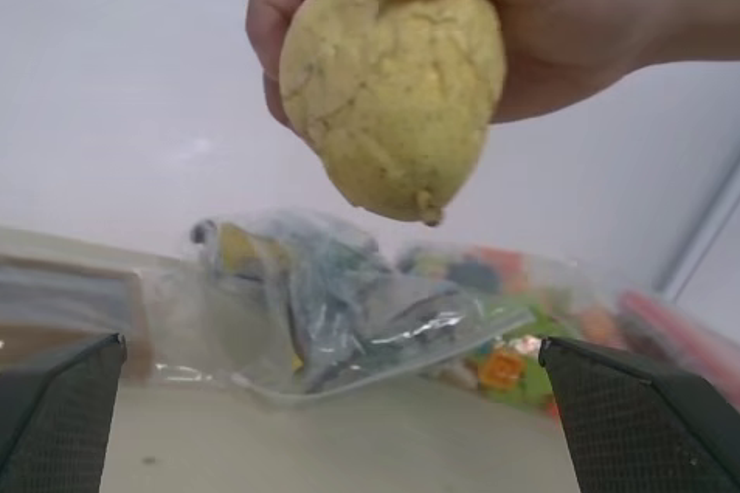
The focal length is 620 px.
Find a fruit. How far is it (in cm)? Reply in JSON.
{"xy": [390, 78], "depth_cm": 15.4}
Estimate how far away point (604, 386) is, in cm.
8.4
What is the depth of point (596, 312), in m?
0.661
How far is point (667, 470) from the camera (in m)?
0.071
